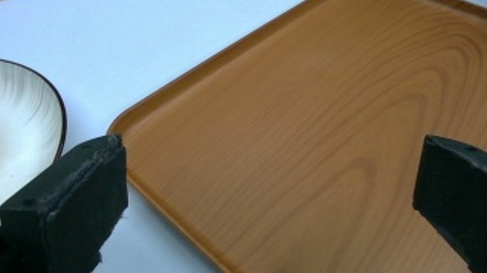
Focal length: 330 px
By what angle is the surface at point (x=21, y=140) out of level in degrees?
12 deg

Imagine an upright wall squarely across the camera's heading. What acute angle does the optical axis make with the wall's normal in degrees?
49 deg

